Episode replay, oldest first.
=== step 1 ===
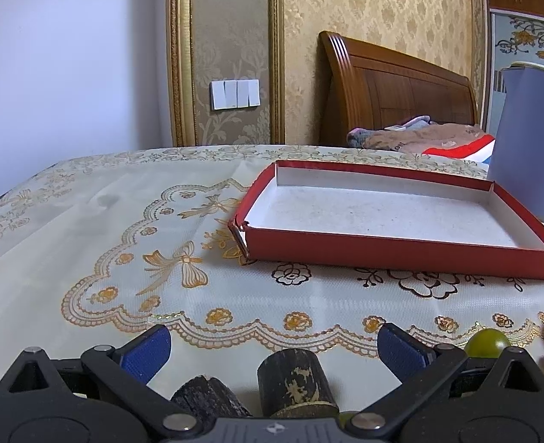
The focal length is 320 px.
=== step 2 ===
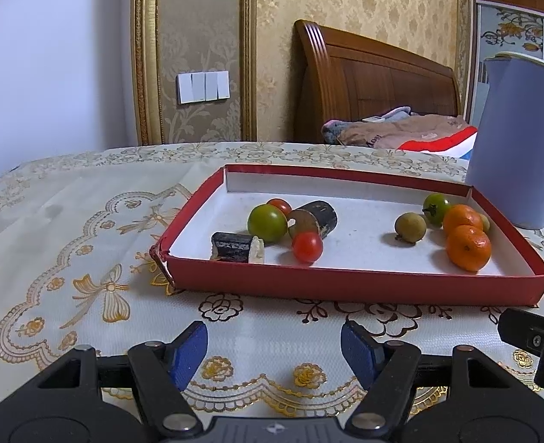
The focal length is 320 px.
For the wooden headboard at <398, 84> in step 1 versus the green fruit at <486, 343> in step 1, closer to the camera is the green fruit.
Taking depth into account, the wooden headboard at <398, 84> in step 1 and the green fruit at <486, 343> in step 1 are 159.2 cm apart.
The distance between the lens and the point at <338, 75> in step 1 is 116.4 cm.
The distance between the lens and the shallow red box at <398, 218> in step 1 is 34.7 cm.
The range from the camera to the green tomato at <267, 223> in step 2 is 27.9 cm.
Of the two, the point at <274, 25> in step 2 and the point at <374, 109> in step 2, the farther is the point at <374, 109> in step 2.
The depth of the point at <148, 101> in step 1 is 89.5 cm.
